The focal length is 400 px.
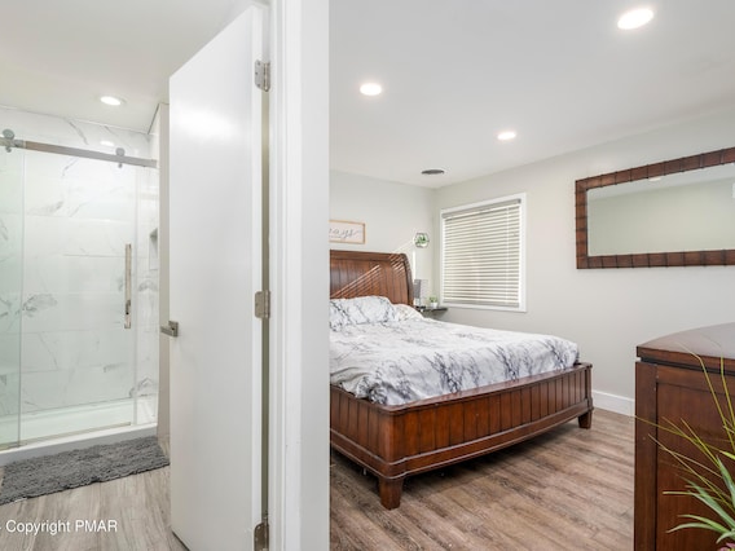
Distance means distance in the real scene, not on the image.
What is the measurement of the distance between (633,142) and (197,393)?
156 inches

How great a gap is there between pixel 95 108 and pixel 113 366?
219 cm

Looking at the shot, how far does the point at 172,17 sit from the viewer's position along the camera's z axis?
6.61 feet

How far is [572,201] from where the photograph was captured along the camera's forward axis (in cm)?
400

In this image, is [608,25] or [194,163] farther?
[608,25]

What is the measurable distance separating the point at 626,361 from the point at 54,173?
17.1 feet

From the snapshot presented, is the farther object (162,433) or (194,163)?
(162,433)

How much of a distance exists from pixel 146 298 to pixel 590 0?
377 cm

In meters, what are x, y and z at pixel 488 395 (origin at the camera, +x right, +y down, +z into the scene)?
(0.77, 0.76, 2.54)

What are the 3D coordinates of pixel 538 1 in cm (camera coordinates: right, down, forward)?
(80, -128, 188)

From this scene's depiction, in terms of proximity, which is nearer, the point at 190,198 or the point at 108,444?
the point at 190,198

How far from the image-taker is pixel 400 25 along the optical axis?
2.05 metres

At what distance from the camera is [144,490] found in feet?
7.44

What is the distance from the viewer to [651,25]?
6.62ft

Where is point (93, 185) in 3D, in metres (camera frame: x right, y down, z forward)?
(-2.41, -0.79, 3.56)

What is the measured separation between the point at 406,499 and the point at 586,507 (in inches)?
37.5

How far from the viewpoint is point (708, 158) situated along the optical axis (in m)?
3.10

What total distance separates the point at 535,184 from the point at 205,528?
165 inches

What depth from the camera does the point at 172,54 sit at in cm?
236

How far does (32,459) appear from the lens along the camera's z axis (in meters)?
2.58

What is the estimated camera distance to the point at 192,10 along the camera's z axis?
1.97m

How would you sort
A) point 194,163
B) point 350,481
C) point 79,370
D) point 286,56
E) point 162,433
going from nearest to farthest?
1. point 286,56
2. point 194,163
3. point 350,481
4. point 162,433
5. point 79,370

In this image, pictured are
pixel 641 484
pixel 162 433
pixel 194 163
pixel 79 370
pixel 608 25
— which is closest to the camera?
pixel 641 484
